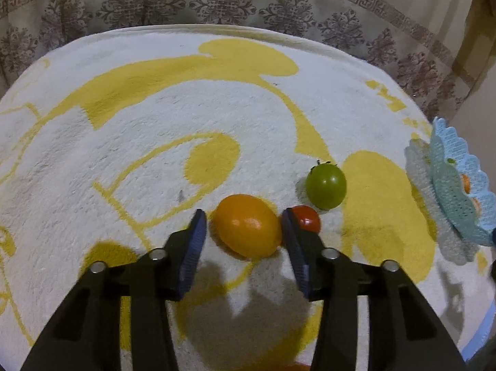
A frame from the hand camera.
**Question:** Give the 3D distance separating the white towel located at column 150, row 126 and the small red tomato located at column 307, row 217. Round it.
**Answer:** ~6in.

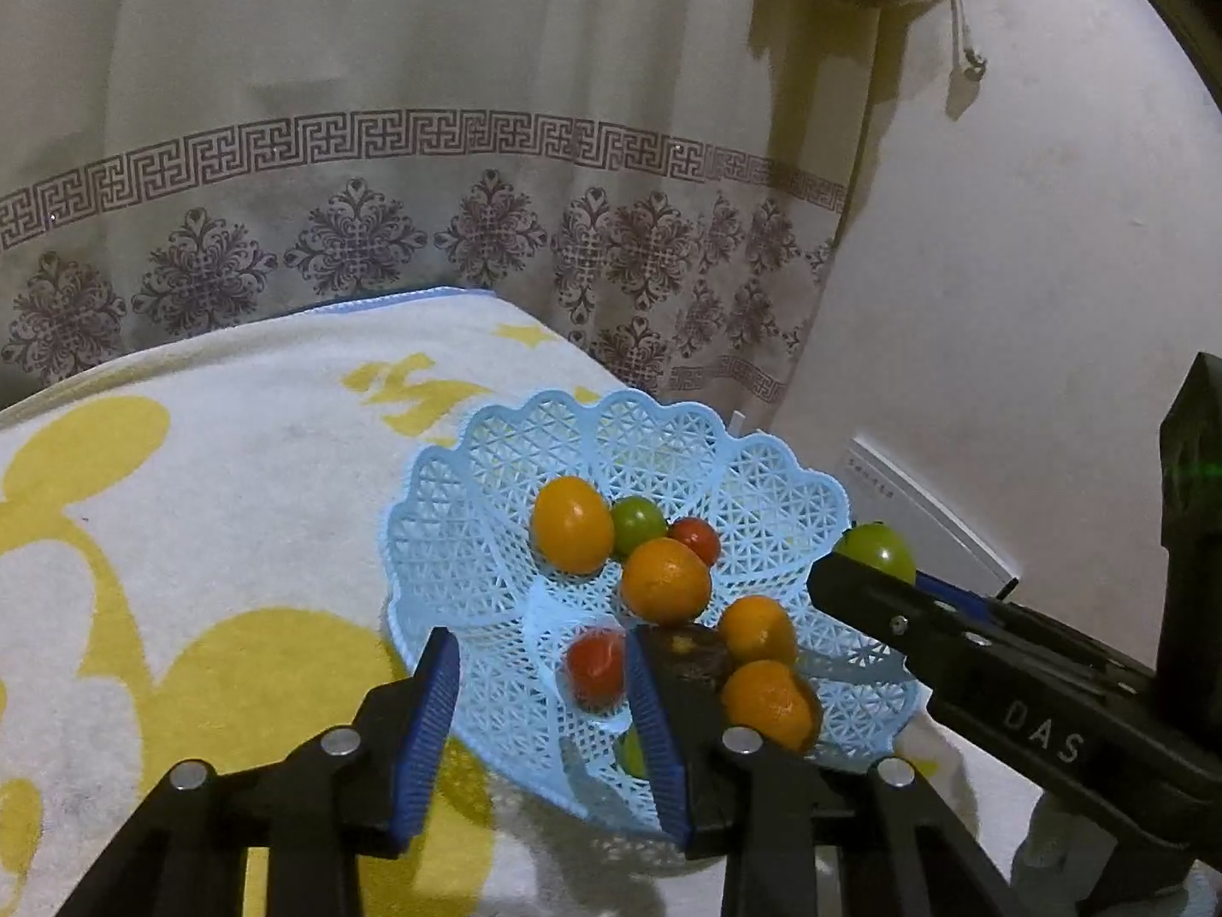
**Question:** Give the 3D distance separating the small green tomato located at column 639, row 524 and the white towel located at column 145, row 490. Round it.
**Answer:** ~11in.

